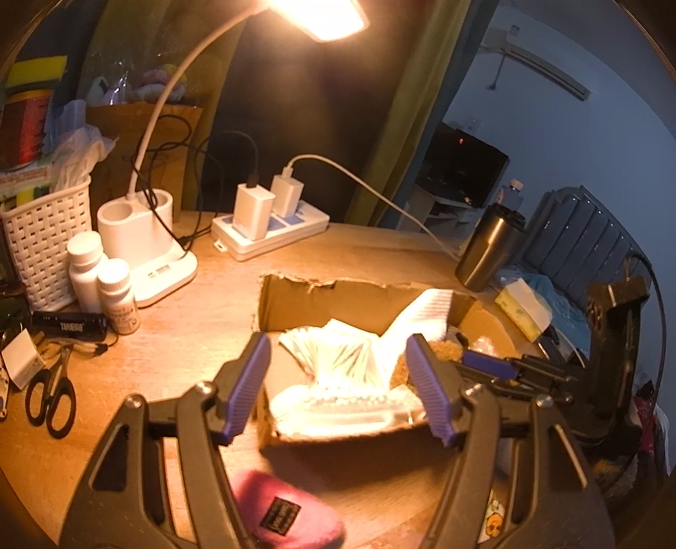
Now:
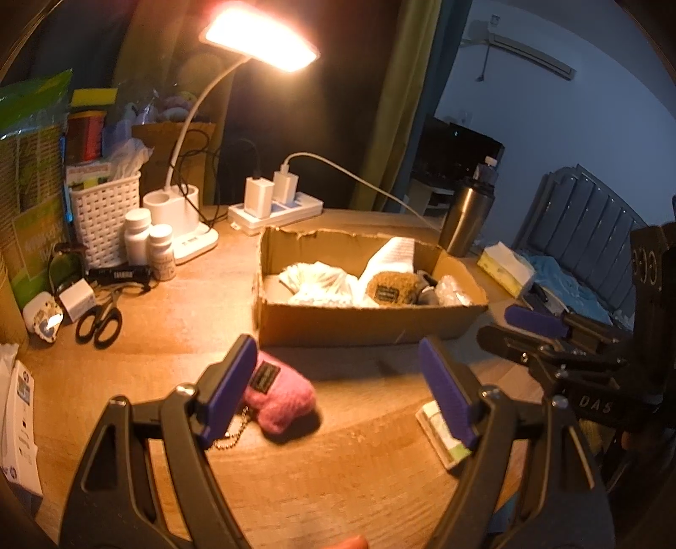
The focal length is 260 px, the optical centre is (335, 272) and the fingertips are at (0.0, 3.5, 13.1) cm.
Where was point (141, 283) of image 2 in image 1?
[94, 340]
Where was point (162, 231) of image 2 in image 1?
[116, 272]
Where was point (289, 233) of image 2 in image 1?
[298, 283]
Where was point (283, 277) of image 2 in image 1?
[286, 341]
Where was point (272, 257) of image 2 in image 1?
[271, 312]
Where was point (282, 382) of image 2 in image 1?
[304, 523]
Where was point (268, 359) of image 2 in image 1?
[282, 491]
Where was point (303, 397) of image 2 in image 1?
[331, 533]
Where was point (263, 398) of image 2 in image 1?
[279, 538]
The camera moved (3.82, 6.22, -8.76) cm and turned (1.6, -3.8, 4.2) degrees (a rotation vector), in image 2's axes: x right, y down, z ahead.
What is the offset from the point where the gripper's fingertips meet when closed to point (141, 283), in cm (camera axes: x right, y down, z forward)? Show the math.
Match in image 1: (94, 340)
Lens distortion: too large to triangulate
Estimated depth ≈ 23.9 cm
Right of the camera ≈ -22.5 cm
Down from the camera ≈ 1.2 cm
Offset = (right, down, depth) − fingertips = (-22.5, 1.2, 23.9) − (0.0, 3.5, 13.1) = (-22.5, -2.3, 10.8) cm
Between the fingers? no
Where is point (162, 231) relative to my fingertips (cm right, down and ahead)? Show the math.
Match in image 1: (116, 272)
Lens distortion: too large to triangulate
Estimated depth ≈ 24.2 cm
Right of the camera ≈ -19.5 cm
Down from the camera ≈ -4.7 cm
Offset = (right, down, depth) − fingertips = (-19.5, -4.7, 24.2) − (0.0, 3.5, 13.1) = (-19.5, -8.2, 11.1) cm
Between the fingers? no
